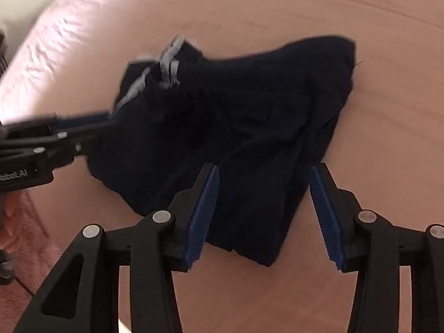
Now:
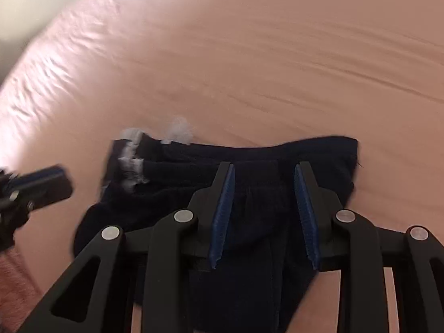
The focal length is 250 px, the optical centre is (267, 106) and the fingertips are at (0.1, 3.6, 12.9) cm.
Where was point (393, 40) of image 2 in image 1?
out of view
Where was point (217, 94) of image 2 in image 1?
[224, 20]
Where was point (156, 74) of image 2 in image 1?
[167, 11]
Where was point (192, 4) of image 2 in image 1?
out of view
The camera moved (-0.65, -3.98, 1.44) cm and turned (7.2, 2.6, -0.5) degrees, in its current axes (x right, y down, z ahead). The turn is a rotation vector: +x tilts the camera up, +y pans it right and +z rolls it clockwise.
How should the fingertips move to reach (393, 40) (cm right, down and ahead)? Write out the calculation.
In image 1: out of view, so can't triangulate
Estimated depth ~ 20.4 cm
Right of the camera ~ 11.6 cm
Down from the camera ~ -6.1 cm
Offset = (right, down, depth) - fingertips = (11.6, -6.1, 20.4) - (0.1, 3.6, 12.9) = (11.5, -9.7, 7.5) cm
Between the fingers? no
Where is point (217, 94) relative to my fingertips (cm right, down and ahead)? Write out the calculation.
In image 1: (224, 20)
Lens distortion: too large to triangulate
Estimated depth ~ 19.8 cm
Right of the camera = (x - centre x) * depth / focal length = (217 - 267) * 19.8 / 250 = -4.0 cm
Down from the camera = (y - centre y) * depth / focal length = (94 - 106) * 19.8 / 250 = -1.0 cm
Offset = (right, down, depth) - fingertips = (-4.0, -1.0, 19.8) - (0.1, 3.6, 12.9) = (-4.1, -4.6, 6.9) cm
Between the fingers? no
